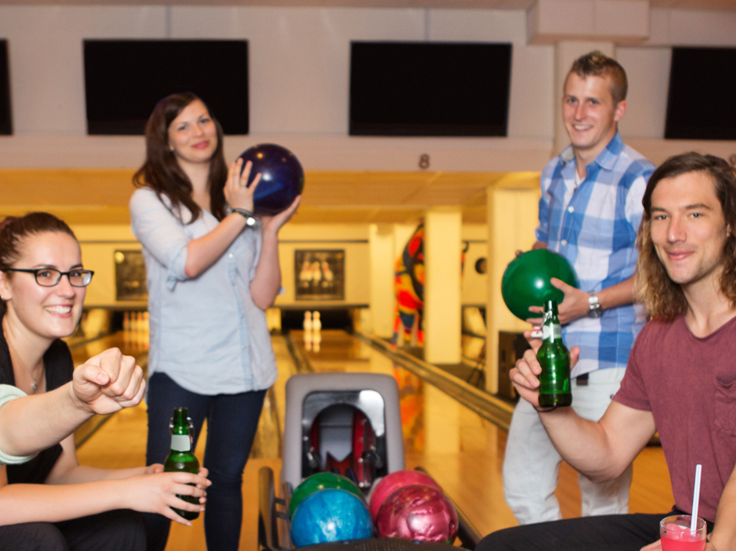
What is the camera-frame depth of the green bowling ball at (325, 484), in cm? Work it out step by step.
Edge pixels: (288, 505), (362, 496)
Real size across the line of sight ≈ 19.3 cm
Apparent size = √((362 − 288)² + (505 − 496)²) = 75 px
Focal length ≈ 1160 px
Depth = focal length × real size / apparent size = 1160 × 19.3 / 75 = 298.5 cm
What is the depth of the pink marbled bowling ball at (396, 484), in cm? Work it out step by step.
Edge pixels: (368, 509), (432, 478)
Real size across the line of sight ≈ 18.5 cm
Apparent size = √((432 − 368)² + (509 − 478)²) = 71 px
Depth = focal length × real size / apparent size = 1160 × 18.5 / 71 = 302.3 cm
